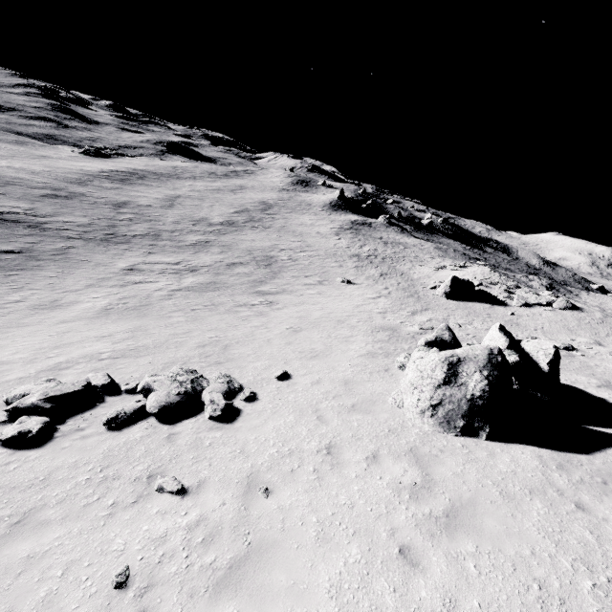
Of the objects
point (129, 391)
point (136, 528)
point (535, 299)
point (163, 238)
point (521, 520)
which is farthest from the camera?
point (163, 238)

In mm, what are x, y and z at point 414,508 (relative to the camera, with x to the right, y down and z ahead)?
(2215, 4128, 6246)

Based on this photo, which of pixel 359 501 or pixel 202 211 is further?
pixel 202 211

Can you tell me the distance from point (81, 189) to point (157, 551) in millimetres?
58410

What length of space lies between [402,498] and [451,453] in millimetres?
2310

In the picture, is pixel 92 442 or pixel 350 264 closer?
pixel 92 442

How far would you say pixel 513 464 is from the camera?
7648mm

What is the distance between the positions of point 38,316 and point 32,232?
1734 cm

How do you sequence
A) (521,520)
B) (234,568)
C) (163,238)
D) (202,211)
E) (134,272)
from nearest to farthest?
(234,568), (521,520), (134,272), (163,238), (202,211)

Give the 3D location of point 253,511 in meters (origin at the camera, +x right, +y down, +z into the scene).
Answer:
(-1.03, 4.06, 6.06)

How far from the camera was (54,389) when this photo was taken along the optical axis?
920cm

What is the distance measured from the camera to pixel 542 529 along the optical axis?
19.2 feet

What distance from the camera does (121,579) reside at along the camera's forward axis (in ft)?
15.5

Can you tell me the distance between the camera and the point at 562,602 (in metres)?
4.64

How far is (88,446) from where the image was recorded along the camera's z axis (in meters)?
7.69

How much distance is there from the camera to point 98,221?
36125mm

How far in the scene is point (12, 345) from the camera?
43.1ft

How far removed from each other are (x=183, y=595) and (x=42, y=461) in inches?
198

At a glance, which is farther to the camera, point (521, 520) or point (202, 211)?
point (202, 211)

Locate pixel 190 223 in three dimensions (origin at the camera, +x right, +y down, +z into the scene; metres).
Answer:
(-17.30, -12.42, 45.94)

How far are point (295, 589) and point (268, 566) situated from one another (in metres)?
0.56

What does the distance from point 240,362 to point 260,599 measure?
8869mm

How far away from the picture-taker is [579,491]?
22.5 feet
